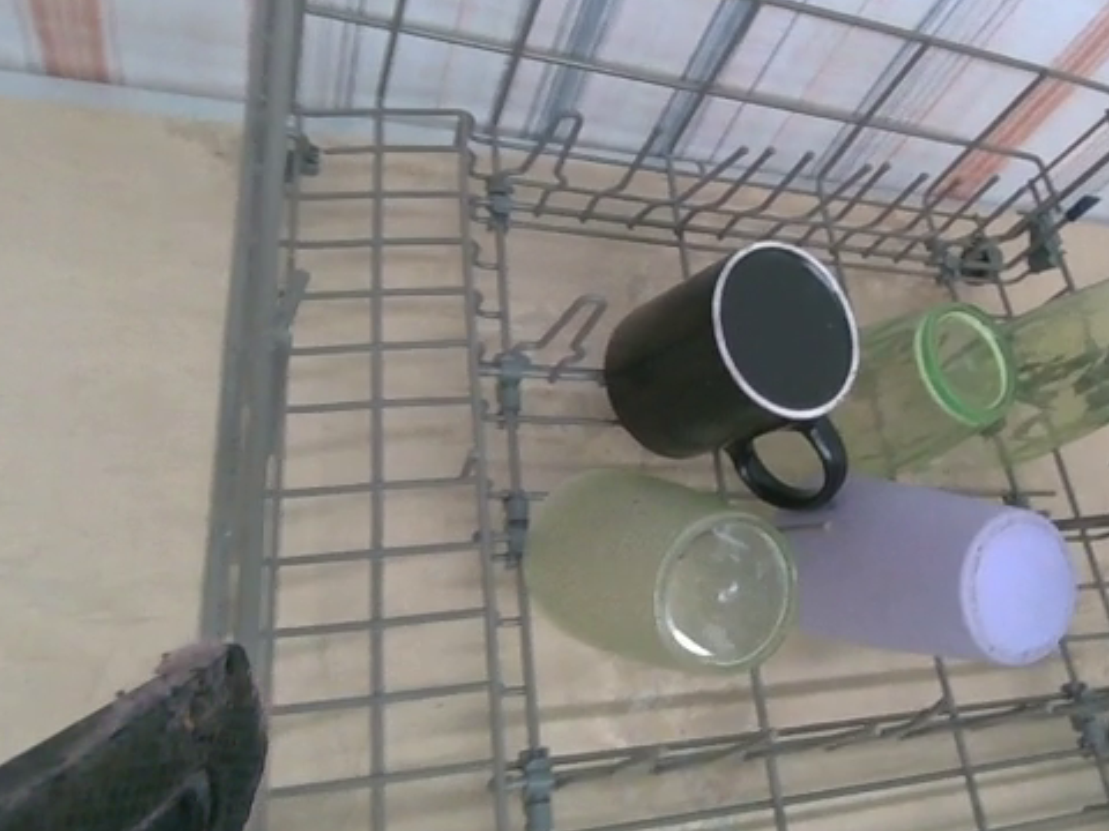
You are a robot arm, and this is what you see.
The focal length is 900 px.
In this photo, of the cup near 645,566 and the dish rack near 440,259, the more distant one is the dish rack.
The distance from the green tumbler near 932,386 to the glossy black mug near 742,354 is 108 mm.
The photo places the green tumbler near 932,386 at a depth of 424 mm.
